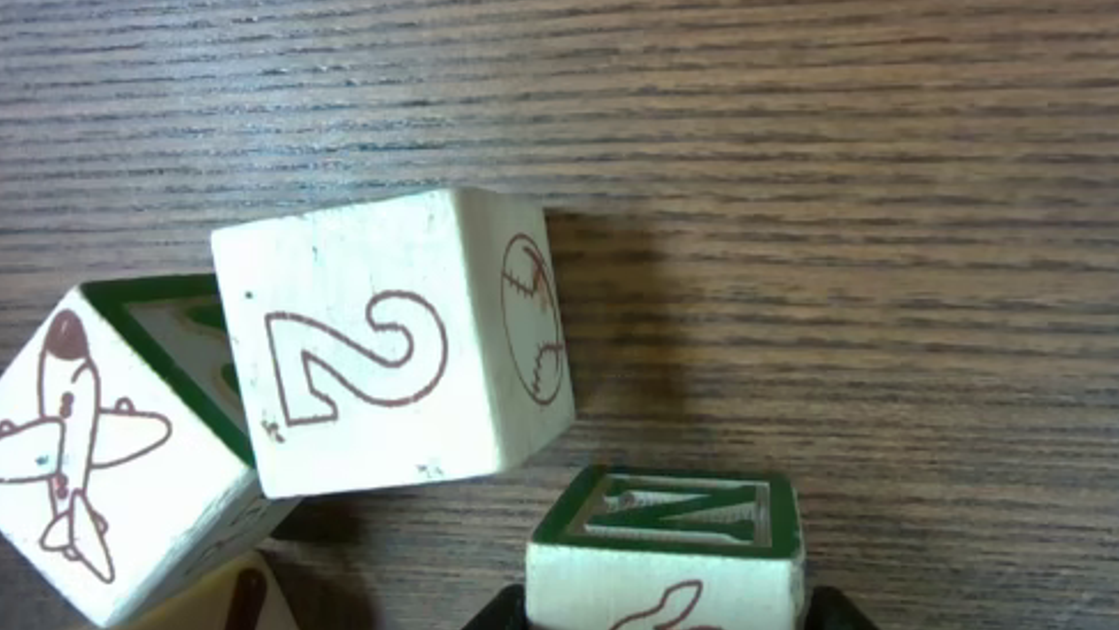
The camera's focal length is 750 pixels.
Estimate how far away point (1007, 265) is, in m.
0.10
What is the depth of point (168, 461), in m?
0.08
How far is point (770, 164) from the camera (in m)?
0.10
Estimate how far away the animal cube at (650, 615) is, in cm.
8.0
